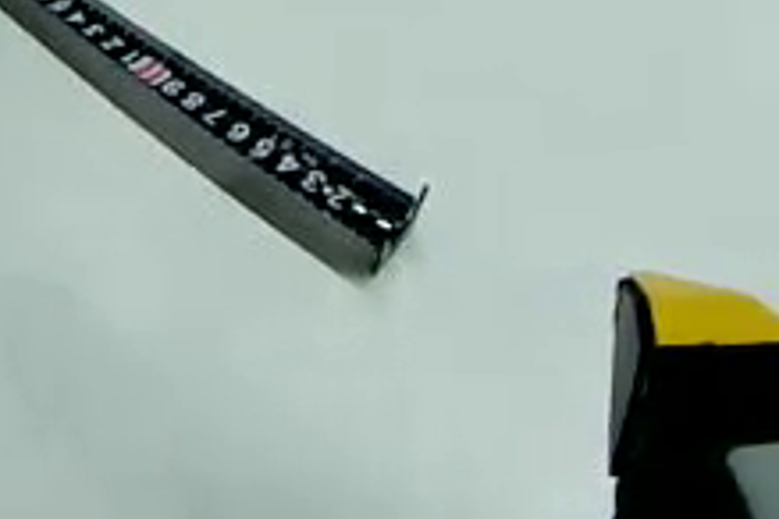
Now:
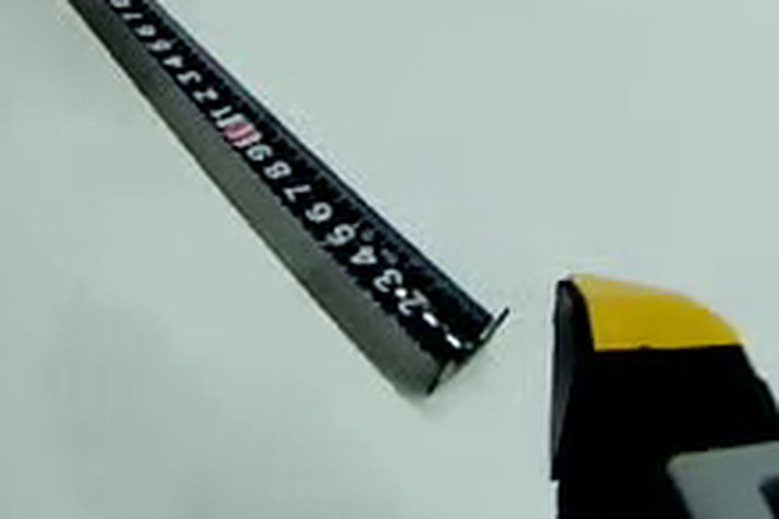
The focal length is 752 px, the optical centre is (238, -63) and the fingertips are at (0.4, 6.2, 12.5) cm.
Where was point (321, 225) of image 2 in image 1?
[242, 142]
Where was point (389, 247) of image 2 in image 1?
[309, 151]
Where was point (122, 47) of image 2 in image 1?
[24, 13]
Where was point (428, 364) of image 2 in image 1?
[365, 247]
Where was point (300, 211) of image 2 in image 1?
[220, 132]
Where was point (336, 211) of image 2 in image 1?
[253, 128]
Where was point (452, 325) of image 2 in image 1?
[381, 210]
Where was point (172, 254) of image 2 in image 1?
[109, 192]
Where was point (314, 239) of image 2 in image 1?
[238, 155]
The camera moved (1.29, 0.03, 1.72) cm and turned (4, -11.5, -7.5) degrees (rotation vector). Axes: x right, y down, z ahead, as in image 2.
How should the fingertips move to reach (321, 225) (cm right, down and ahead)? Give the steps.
Same point in image 1: (242, 142)
Lens distortion: too large to triangulate
Depth ≈ 20.2 cm
Right of the camera ≈ 2.4 cm
Down from the camera ≈ 8.2 cm
Offset = (right, down, depth) − fingertips = (2.4, 8.2, 20.2) − (0.4, 6.2, 12.5) = (2.0, 2.0, 7.7) cm
Is that point where the fingertips would close? no
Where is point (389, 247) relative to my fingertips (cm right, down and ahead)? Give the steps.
Same point in image 1: (309, 151)
Lens distortion: too large to triangulate
Depth ≈ 19.5 cm
Right of the camera ≈ 4.2 cm
Down from the camera ≈ 8.7 cm
Offset = (right, down, depth) − fingertips = (4.2, 8.7, 19.5) − (0.4, 6.2, 12.5) = (3.8, 2.5, 7.0) cm
Is that point where the fingertips would close? no
